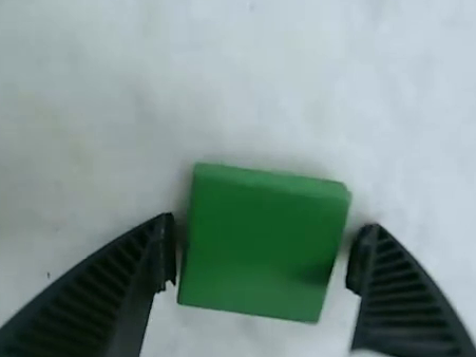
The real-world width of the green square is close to 3.6 centimeters.
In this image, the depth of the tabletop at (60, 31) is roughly 10.7 centimeters.
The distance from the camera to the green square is 11.4 centimeters.
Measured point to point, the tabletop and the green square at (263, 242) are 6.8 centimeters apart.
